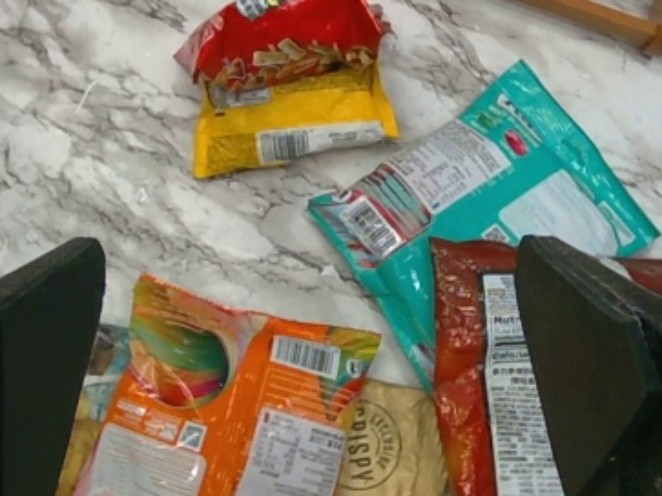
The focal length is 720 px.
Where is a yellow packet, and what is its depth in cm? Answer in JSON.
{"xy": [276, 124], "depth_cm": 42.7}
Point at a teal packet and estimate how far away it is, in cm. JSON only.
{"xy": [511, 170], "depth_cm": 41.8}
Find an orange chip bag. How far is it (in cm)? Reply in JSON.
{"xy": [203, 495], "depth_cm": 33.5}
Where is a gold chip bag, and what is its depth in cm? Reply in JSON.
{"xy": [389, 493], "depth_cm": 37.5}
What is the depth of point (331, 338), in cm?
38.5
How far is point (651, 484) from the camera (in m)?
0.087
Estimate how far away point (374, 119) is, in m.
0.432
